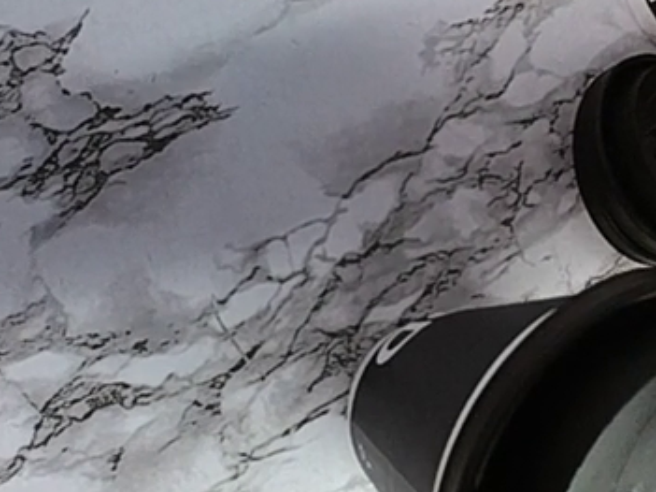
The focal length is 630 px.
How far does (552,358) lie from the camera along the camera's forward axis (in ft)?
0.314

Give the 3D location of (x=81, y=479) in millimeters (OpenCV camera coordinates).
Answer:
(-77, 72, 177)

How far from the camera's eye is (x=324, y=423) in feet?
0.656

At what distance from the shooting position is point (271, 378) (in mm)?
196

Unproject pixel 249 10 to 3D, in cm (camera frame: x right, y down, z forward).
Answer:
(-2.7, -7.8, 20.0)

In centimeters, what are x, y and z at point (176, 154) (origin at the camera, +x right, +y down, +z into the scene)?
(-4.7, -2.8, 19.1)

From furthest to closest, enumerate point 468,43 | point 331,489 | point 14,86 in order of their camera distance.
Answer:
point 468,43 → point 331,489 → point 14,86

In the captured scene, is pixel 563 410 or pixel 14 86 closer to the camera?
pixel 563 410

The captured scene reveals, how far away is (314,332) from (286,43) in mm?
95

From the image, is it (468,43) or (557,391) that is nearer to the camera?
(557,391)

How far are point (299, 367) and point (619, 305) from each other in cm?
11.9

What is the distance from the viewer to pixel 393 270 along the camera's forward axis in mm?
210

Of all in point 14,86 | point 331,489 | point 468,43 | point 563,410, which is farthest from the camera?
point 468,43

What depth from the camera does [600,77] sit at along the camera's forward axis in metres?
0.232

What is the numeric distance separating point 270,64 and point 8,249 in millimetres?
102

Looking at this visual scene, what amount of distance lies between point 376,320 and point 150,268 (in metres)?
0.075

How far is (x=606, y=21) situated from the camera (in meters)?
0.244

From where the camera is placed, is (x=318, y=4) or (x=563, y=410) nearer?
(x=563, y=410)

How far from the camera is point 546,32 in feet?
0.768

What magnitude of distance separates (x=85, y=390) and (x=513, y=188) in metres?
0.163

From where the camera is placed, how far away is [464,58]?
0.729 feet

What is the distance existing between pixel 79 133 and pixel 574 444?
16.2 centimetres

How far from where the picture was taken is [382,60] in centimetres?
21.3
